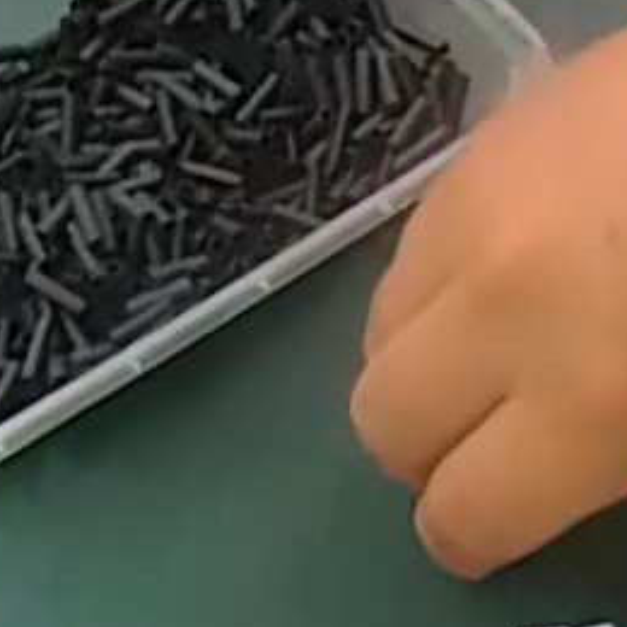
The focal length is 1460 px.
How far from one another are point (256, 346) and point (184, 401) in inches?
0.77

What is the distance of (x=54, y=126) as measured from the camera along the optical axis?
1.103ft

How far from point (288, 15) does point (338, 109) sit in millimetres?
27

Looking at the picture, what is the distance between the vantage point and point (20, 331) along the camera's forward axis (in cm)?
30.6

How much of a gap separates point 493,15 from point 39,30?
0.107 meters

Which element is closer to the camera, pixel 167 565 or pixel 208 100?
pixel 167 565

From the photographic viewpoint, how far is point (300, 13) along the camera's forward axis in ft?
1.106

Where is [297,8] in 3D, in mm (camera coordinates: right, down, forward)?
(-4, -71, 337)

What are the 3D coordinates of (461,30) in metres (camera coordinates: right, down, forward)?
(0.033, -0.063, 0.325)

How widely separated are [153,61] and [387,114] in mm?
59

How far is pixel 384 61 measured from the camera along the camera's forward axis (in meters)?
0.330

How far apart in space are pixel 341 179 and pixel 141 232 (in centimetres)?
4.8

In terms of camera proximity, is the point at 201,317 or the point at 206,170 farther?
the point at 206,170

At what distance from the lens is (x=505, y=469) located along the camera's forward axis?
0.800 ft

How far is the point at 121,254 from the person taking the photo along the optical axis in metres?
0.307

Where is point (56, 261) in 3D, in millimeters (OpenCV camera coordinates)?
(-55, -11, 311)

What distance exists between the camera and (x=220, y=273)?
1.009ft

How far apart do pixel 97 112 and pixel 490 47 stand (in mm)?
92

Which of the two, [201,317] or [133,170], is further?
[133,170]

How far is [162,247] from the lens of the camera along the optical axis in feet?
1.018

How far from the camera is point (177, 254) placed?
312mm
